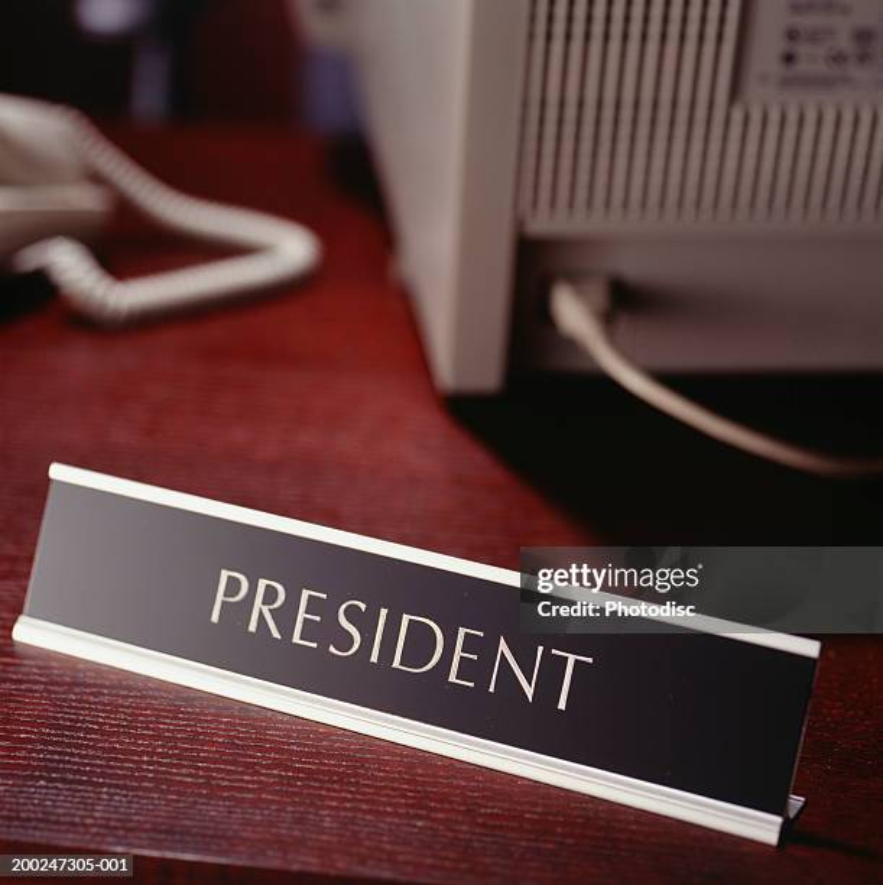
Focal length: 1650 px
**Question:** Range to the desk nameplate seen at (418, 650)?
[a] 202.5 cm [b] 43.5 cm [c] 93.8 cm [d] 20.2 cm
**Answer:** [b] 43.5 cm

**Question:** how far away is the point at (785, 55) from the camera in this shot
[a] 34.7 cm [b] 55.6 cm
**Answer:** [b] 55.6 cm

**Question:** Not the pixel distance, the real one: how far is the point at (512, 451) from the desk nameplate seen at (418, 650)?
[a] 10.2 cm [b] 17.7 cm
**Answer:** [b] 17.7 cm

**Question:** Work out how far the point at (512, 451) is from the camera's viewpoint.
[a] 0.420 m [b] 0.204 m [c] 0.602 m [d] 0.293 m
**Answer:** [c] 0.602 m

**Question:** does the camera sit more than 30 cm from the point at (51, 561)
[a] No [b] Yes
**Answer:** [b] Yes

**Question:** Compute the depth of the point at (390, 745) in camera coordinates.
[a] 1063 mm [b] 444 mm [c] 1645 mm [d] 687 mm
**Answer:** [b] 444 mm

